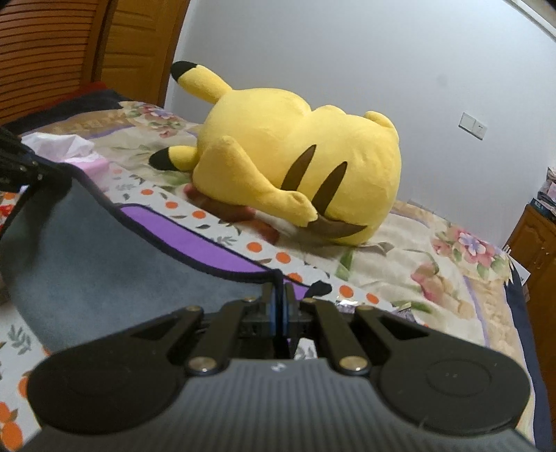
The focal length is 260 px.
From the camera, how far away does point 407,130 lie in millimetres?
1225

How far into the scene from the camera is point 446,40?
0.904 m

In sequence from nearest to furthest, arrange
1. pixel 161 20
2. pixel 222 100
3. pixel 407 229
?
1. pixel 222 100
2. pixel 407 229
3. pixel 161 20

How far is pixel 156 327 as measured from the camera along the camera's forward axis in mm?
72

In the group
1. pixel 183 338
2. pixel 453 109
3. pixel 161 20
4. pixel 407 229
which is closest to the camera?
pixel 183 338

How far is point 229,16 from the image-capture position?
1.247 meters

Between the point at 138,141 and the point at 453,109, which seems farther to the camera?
the point at 453,109

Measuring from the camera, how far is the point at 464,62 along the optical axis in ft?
3.011

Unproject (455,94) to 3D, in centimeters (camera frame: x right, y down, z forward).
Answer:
(97.1, -73.3, 102.6)

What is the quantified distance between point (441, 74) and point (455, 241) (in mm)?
1034

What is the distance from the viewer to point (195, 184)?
43.1cm

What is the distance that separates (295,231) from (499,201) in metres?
1.485

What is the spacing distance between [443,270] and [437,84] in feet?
3.790

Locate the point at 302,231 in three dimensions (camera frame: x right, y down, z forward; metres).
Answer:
(0.042, 0.006, 0.464)

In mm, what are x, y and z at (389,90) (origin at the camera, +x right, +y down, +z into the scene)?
(599, -747, 1172)

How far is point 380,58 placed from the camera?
1.107 metres

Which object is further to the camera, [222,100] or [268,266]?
[222,100]

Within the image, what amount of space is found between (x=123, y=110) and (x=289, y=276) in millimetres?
789

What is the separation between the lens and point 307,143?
40.2 cm

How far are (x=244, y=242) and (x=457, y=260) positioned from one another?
55.2 cm

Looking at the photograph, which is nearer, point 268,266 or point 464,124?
point 268,266

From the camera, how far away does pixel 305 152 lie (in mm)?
400

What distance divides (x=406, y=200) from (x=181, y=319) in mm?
1535
